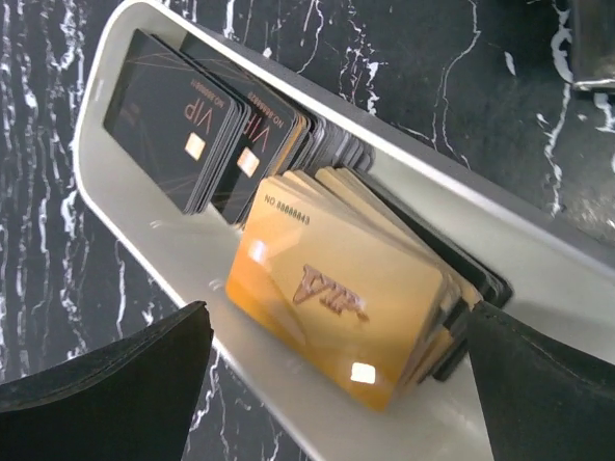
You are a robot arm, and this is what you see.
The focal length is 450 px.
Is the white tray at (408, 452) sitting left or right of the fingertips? right
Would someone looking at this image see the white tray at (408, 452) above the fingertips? no
